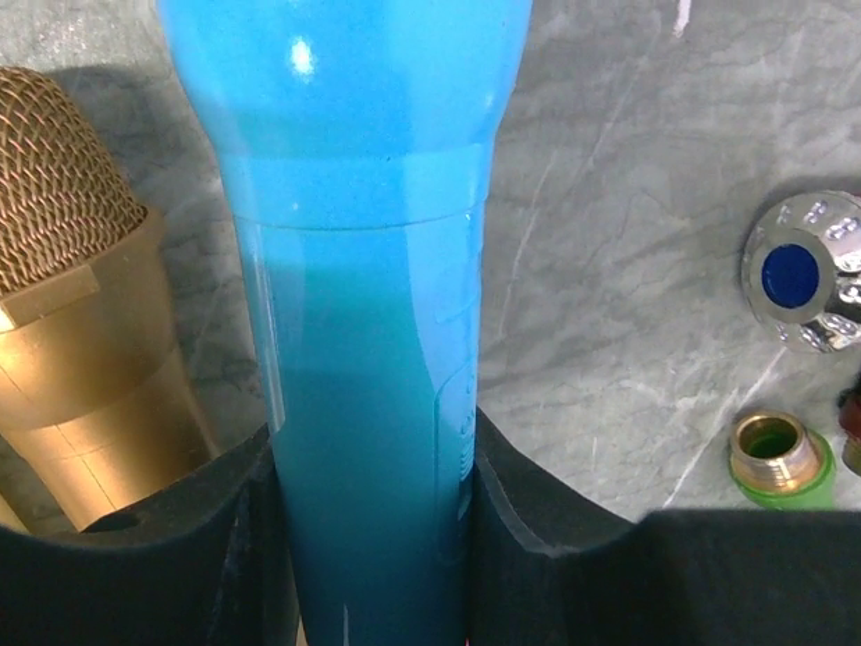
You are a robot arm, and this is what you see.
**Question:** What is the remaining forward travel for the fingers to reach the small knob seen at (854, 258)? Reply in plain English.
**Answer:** About 0.014 metres along the axis.

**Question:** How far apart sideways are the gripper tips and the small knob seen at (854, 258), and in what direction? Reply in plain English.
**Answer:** About 0.102 metres right.

